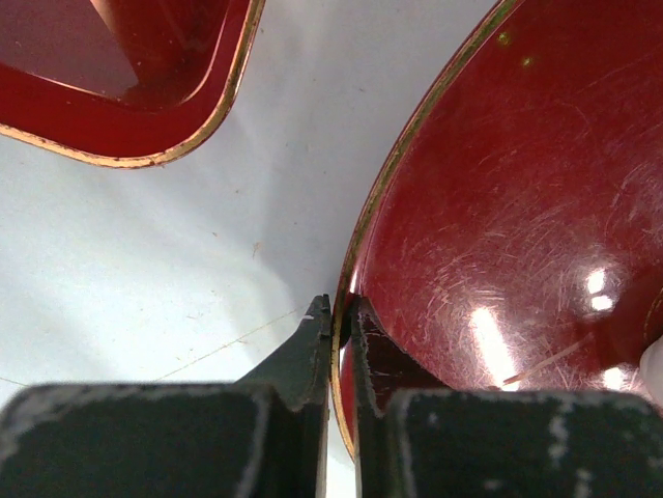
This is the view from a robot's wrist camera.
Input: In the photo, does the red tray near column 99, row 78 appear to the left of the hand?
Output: yep
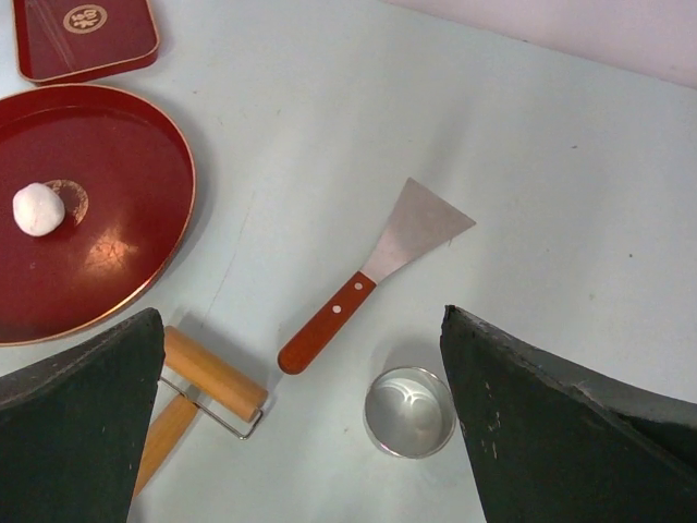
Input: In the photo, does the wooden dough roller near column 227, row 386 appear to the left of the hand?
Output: yep
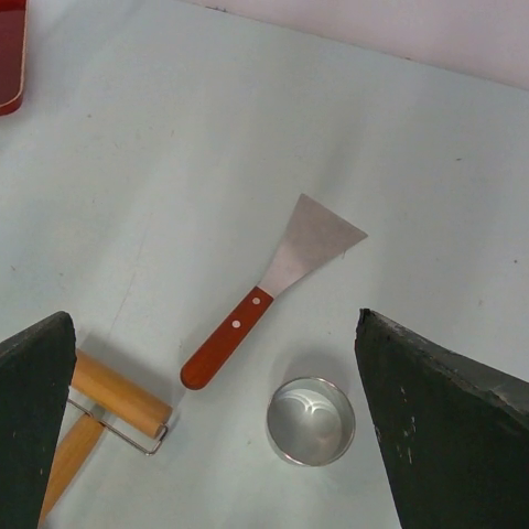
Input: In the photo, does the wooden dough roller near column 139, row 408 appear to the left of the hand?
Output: yep
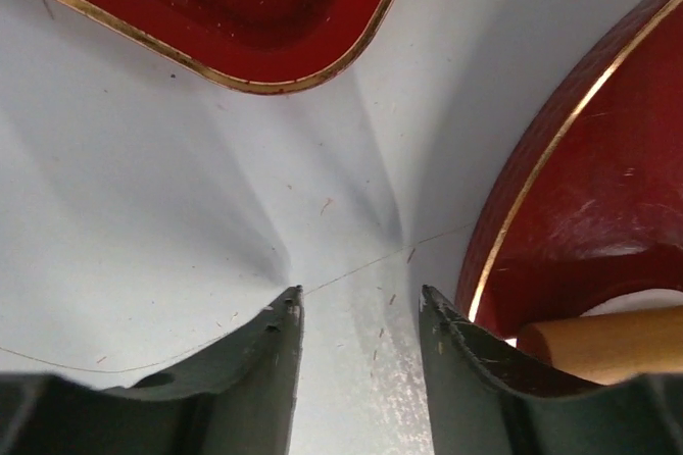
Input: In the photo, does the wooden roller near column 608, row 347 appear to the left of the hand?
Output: nope
